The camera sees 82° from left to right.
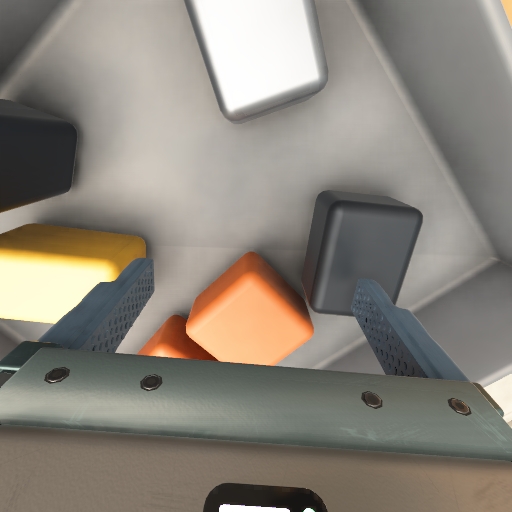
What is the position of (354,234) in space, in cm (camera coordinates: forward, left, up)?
(17.8, -6.0, 1.3)

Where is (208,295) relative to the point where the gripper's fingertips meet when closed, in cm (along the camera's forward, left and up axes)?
(5.5, 3.5, -1.4)

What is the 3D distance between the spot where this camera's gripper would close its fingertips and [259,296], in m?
0.032

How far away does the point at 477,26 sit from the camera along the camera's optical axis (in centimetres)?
11.9

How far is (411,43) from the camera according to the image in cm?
15.9

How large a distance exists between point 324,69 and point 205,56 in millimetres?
60

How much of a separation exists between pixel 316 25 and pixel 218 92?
0.183 ft

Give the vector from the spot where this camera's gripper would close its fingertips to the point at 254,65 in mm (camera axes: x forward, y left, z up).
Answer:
(-18, 0, 109)

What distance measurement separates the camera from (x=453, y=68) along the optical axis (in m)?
0.145

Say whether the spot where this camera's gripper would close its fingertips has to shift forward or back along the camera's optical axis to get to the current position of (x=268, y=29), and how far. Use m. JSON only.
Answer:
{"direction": "back", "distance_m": 0.024}

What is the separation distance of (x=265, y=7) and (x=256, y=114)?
4.5cm

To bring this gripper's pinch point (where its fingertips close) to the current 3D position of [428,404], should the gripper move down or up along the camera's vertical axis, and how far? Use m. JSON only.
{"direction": "down", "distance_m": 0.019}

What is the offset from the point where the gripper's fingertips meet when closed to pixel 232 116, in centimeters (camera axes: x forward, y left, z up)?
(-0.7, 1.2, 9.0)

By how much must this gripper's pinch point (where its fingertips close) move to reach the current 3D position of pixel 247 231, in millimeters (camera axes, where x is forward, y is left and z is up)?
(66, 6, 35)

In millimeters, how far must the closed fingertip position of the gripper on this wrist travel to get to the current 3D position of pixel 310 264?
62

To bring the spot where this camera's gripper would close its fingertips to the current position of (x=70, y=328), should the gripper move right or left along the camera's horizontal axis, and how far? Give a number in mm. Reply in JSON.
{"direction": "left", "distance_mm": 62}

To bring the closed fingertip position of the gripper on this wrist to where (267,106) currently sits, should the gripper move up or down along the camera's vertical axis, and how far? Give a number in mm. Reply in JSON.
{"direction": "up", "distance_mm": 94}

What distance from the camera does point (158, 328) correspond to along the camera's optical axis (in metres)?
0.261

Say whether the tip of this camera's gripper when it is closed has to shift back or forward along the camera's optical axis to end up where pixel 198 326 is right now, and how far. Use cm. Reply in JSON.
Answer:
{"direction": "forward", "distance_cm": 3.9}

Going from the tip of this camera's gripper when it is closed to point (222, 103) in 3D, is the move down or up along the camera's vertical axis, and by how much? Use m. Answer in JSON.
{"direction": "up", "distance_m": 0.095}
